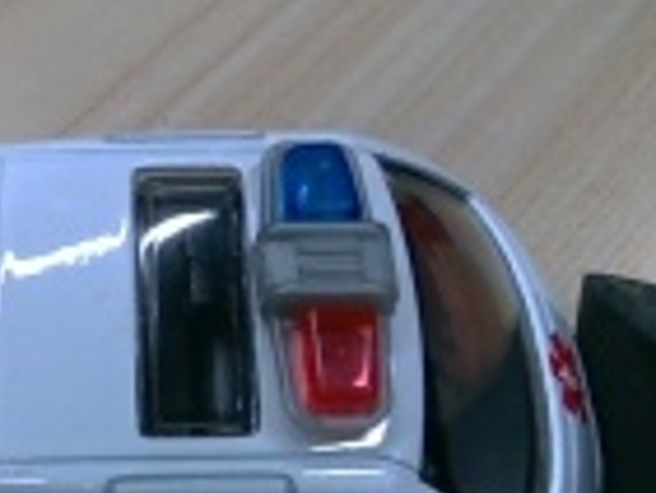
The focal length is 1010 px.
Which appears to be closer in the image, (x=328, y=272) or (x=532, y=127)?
(x=328, y=272)

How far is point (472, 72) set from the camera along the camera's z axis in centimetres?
13.4

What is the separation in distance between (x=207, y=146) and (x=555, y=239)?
53 mm

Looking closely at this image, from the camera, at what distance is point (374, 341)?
0.075 meters

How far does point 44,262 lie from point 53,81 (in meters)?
0.053

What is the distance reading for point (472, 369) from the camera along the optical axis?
0.086m

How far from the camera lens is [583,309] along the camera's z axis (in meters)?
0.094

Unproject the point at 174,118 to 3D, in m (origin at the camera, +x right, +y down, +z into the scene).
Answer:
(-0.019, -0.016, 0.124)

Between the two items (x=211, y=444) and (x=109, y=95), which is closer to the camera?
(x=211, y=444)

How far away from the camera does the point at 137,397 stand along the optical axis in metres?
0.073

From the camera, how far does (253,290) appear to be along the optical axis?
7.7 cm

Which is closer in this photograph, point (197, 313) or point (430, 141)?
point (197, 313)

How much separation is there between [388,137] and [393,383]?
56mm

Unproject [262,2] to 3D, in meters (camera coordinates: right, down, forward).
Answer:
(-0.009, -0.032, 0.135)

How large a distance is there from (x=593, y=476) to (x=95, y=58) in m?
0.078

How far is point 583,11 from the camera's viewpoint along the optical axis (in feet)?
0.464

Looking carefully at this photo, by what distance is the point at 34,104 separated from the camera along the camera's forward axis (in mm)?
123

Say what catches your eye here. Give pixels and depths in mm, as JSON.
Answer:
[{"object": "small white toy car", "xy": [244, 411], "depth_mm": 74}]
